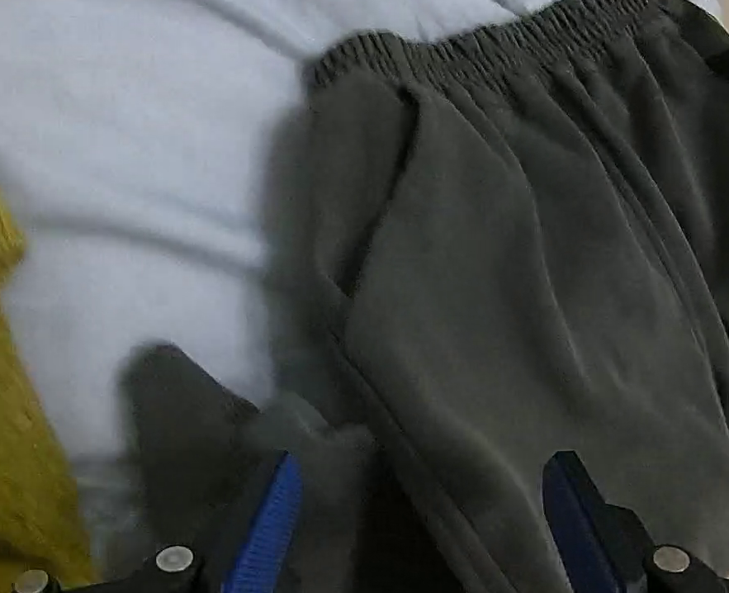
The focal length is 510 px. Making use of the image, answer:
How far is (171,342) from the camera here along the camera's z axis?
0.568 feet

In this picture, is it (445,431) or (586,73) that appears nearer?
(445,431)

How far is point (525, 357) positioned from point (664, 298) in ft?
0.27

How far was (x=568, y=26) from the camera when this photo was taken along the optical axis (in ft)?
0.79

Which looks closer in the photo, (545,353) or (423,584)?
(423,584)

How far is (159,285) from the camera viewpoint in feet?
0.57

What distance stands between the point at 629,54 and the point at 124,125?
0.26 m

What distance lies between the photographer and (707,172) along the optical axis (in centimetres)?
25.2

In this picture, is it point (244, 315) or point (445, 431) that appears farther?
point (244, 315)

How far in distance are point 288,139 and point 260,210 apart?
0.108 feet

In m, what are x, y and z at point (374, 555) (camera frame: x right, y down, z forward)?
(0.002, 0.085, 0.153)

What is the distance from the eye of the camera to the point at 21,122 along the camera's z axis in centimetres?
14.6

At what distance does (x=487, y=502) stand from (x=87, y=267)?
0.492ft

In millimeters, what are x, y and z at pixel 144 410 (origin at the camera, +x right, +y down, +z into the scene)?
(-76, 38, 161)

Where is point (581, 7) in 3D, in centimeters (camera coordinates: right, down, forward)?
(11.9, -17.0, 24.1)

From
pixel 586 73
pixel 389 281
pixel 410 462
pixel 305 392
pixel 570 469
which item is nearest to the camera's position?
pixel 570 469

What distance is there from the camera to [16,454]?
0.12m

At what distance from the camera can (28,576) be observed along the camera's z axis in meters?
0.06

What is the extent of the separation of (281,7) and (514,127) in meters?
0.12

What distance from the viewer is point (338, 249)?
182 millimetres

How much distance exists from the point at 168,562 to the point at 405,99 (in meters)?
0.19

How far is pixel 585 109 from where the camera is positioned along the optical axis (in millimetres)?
229

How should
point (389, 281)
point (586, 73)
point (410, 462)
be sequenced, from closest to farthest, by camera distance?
1. point (410, 462)
2. point (389, 281)
3. point (586, 73)
